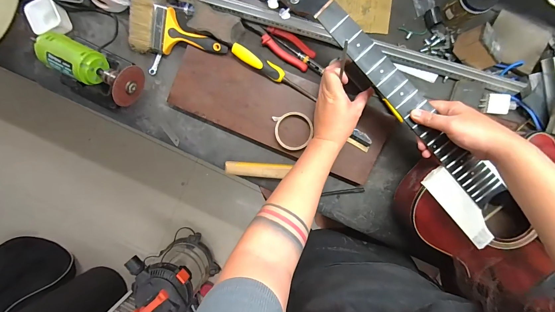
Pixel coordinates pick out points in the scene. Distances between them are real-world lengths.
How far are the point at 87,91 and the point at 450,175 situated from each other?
2.671 ft

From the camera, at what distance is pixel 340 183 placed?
2.023 feet

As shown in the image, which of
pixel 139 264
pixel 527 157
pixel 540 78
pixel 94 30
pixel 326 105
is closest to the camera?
pixel 527 157

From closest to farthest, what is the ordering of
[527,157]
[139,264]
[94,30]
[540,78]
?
[527,157] → [540,78] → [94,30] → [139,264]

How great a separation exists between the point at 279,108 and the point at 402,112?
0.268m

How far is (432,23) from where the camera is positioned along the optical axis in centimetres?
56.7

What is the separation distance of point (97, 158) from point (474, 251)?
6.092 ft

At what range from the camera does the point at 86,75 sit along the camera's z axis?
1.718ft

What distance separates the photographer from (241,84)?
0.590m

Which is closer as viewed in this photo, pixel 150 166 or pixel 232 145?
pixel 232 145

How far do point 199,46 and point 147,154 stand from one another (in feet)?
3.594

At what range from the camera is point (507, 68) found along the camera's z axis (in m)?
0.543

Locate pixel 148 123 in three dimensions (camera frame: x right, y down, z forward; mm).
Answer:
(-327, -82, 645)

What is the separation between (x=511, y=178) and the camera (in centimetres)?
37.4

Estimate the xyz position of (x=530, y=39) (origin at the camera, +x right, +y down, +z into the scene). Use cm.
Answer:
(54.4, -25.1, 55.0)

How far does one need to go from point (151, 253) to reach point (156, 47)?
53.14 inches

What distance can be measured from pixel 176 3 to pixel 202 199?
1113 millimetres

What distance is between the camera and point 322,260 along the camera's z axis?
0.600 metres

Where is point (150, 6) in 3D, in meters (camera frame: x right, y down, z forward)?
(-0.283, -0.334, 0.571)

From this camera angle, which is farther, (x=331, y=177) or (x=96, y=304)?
(x=96, y=304)

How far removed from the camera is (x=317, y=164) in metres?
0.456

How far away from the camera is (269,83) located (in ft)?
1.935
